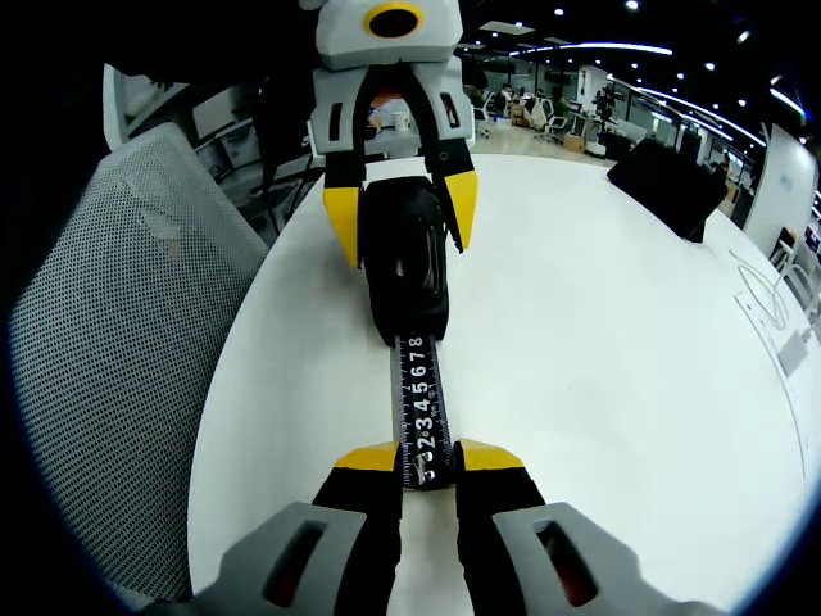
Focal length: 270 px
**What would you say the width of the black tape measure is? Tell me briefly.**
1 inch wide.

